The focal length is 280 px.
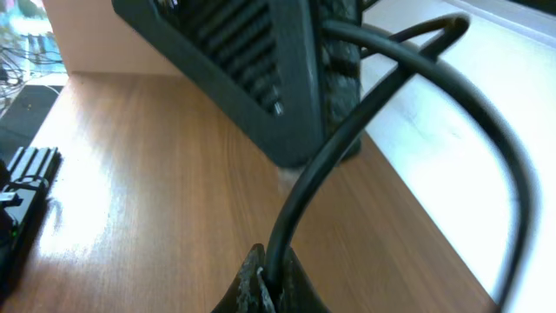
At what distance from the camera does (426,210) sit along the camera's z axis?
627 millimetres

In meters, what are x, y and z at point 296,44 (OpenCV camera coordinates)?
(0.005, -0.026, 0.067)

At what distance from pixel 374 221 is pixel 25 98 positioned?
239.4 centimetres

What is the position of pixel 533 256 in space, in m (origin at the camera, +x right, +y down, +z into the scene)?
(0.400, 0.155, 0.433)

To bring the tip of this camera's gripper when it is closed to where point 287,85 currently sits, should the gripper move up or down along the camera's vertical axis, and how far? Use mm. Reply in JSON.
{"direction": "up", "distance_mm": 52}

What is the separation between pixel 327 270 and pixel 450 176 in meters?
0.32

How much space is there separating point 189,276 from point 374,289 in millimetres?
300

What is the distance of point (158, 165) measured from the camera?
0.58 meters

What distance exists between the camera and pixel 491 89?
0.49m

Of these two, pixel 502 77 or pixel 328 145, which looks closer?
pixel 328 145

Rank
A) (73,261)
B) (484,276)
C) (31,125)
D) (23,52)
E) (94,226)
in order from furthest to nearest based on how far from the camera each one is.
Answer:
(23,52)
(31,125)
(484,276)
(94,226)
(73,261)

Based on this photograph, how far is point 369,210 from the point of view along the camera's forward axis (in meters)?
0.60

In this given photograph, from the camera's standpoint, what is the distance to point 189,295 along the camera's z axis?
40.7 cm

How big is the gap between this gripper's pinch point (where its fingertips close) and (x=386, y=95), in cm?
6.2

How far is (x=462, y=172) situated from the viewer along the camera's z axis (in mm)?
545

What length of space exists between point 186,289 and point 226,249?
86 millimetres

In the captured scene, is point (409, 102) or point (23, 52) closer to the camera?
point (409, 102)

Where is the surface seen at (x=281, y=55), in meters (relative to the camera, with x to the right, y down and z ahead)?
(0.002, -0.025, 0.069)

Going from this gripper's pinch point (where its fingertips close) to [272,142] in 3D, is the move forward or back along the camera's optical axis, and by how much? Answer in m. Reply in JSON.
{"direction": "back", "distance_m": 0.018}

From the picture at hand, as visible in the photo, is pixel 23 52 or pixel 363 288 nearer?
pixel 363 288

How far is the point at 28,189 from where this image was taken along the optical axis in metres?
0.46

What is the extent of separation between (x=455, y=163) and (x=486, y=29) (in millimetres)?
248

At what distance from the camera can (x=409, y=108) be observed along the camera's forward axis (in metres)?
0.67

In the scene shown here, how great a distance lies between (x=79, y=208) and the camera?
47.8 centimetres

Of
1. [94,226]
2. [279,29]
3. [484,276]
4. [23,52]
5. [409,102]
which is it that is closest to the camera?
[279,29]

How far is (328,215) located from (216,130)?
341 millimetres

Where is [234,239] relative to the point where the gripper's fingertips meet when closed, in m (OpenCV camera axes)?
(-0.070, 0.109, 0.393)
